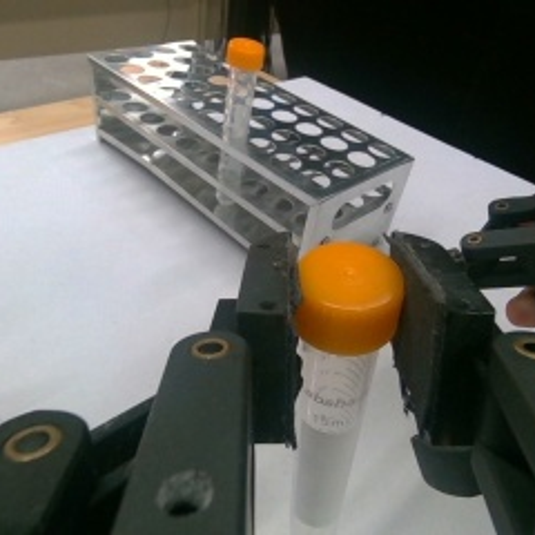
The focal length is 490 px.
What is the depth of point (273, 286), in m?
0.085
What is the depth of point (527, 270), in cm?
16.5
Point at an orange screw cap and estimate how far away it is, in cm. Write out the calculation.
Position in the image: (348, 275)
Opposite edges: (345, 355), (354, 244)
Span in pixels = sqrt((354 - 345)^2 + (355 - 244)^2) = 111 px
Actual span: about 2.3 cm
Distance from the camera = focal length * actual span / span in pixels = 490 * 2.3 / 111 = 10.2 cm
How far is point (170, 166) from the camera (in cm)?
37.2
